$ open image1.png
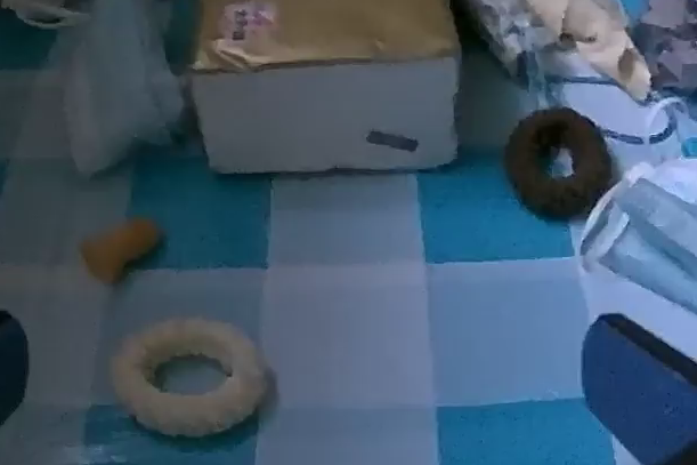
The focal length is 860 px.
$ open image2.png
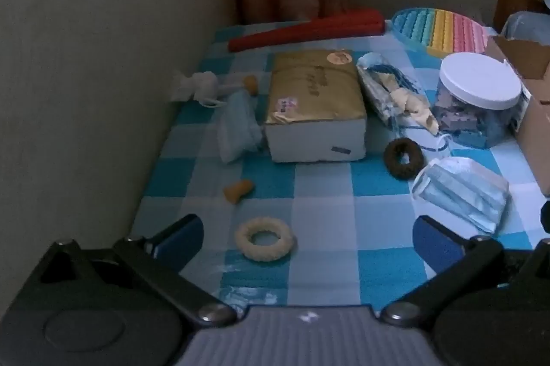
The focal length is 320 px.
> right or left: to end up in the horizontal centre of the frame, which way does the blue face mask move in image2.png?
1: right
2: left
2
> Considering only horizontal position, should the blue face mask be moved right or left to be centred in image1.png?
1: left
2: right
1
